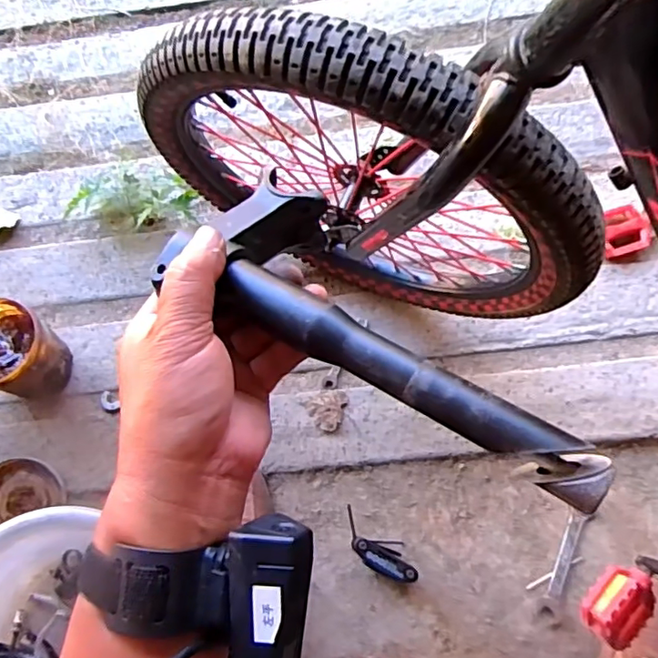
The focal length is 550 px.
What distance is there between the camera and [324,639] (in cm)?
75.0

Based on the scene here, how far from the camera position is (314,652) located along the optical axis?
0.744 metres

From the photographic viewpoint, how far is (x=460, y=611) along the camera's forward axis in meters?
0.764

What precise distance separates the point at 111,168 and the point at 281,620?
855 mm

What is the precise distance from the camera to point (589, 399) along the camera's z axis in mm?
835

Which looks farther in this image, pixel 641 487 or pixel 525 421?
pixel 641 487

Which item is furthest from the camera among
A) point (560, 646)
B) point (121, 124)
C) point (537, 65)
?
point (121, 124)

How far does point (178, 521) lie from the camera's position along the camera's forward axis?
0.823 feet

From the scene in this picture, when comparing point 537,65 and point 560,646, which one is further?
point 560,646

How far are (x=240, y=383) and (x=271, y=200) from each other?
105 millimetres

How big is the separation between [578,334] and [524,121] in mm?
545

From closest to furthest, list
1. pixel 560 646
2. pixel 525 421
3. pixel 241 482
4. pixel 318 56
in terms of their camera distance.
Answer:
1. pixel 525 421
2. pixel 241 482
3. pixel 318 56
4. pixel 560 646

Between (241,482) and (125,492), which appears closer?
(125,492)

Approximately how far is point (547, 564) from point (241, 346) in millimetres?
654

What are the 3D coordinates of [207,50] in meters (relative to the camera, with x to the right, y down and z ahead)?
(-0.097, -0.215, 0.433)

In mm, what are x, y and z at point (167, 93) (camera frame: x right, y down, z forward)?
(-153, -219, 514)

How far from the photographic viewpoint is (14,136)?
942 mm

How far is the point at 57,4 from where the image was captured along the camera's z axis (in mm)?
1007

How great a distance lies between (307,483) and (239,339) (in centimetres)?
53.5

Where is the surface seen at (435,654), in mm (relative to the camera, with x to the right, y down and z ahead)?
(137, 436, 742)

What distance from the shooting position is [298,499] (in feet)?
2.613

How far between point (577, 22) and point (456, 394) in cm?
19.4

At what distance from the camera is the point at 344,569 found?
77.8 cm
